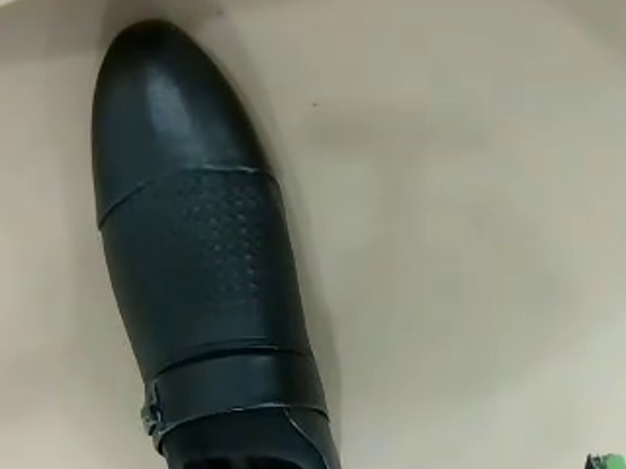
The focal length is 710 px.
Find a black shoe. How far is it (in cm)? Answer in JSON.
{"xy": [190, 208], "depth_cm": 28.2}
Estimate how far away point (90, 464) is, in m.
0.384
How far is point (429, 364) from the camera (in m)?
0.369
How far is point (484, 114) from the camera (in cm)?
32.3
